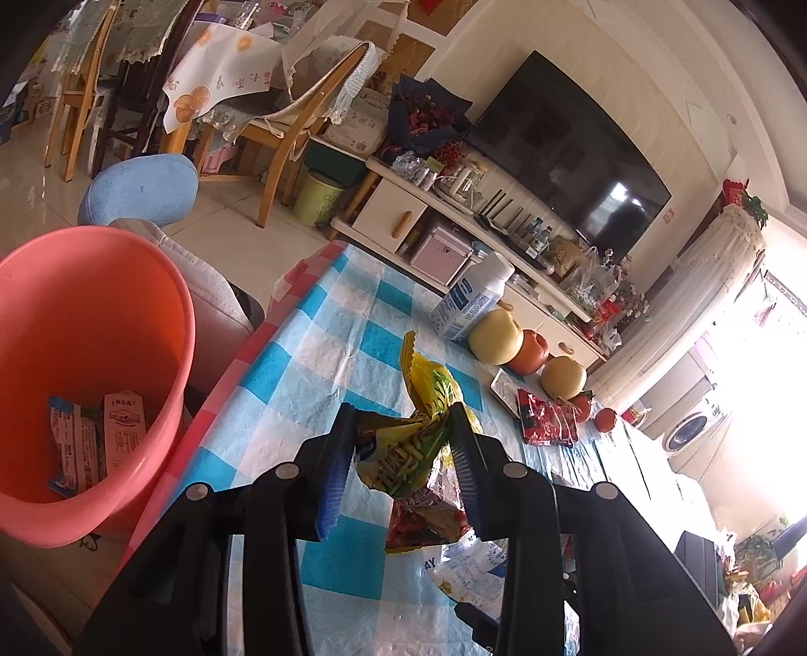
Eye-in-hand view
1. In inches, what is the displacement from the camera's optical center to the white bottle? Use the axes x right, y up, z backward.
[3.7, 2.4, -15.0]
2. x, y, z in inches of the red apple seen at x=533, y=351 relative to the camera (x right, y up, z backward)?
[7.9, -1.1, -17.9]
